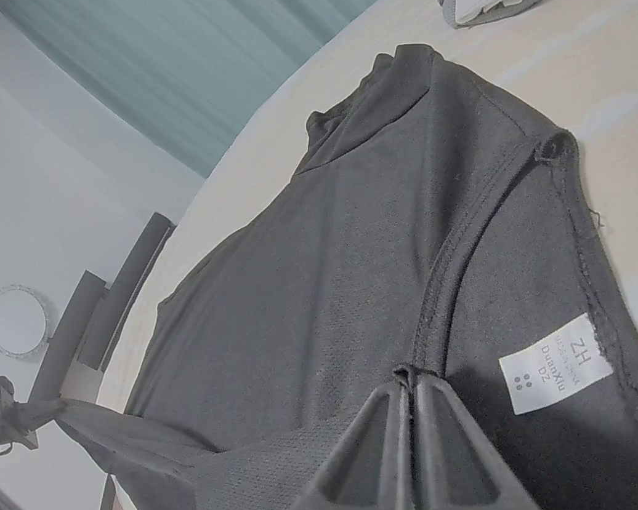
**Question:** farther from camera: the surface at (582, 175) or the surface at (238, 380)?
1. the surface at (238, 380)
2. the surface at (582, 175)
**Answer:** 1

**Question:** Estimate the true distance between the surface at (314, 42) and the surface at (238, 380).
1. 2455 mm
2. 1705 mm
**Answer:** 2

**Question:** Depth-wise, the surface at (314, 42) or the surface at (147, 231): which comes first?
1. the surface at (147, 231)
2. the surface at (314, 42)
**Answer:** 2

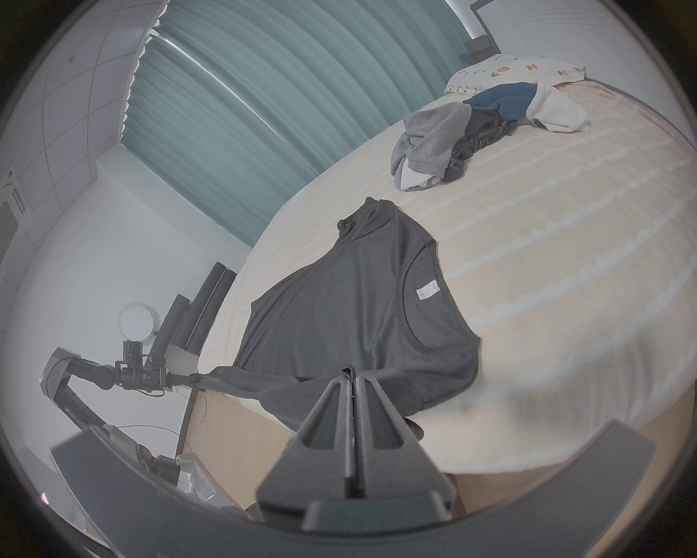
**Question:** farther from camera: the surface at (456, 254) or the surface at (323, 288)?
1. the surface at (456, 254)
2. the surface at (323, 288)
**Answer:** 2

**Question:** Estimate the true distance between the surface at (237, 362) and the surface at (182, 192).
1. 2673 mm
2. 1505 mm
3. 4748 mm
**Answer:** 1

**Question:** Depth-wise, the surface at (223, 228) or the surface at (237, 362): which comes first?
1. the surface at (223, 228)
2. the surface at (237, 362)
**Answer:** 2

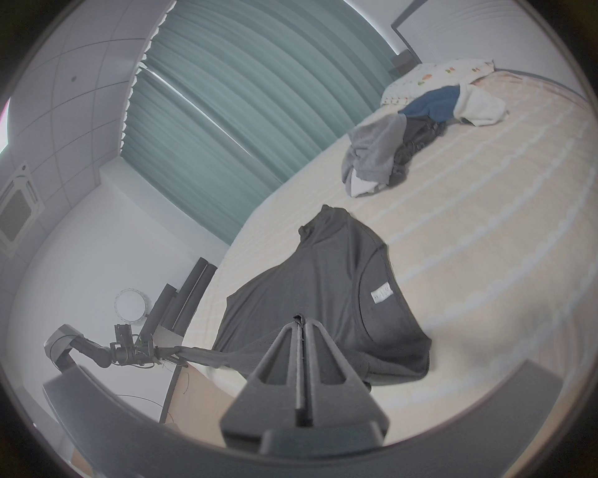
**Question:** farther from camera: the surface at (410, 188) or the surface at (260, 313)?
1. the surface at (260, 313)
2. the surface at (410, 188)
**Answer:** 1

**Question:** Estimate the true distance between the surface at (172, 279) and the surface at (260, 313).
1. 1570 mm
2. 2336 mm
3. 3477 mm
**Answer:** 2

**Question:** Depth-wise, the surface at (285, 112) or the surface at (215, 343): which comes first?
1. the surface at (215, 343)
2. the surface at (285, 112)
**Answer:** 1

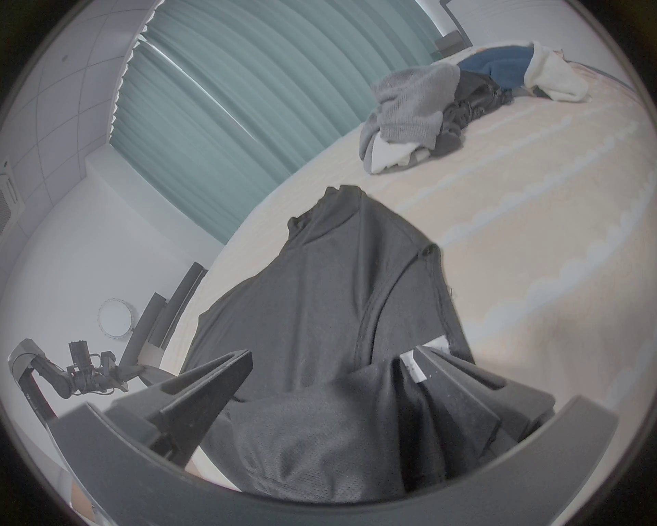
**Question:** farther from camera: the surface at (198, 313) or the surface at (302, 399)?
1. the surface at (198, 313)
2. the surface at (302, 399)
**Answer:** 1

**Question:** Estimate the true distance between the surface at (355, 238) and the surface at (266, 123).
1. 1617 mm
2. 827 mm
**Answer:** 1

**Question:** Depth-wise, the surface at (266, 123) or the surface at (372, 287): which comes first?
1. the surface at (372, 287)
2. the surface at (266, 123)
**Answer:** 1

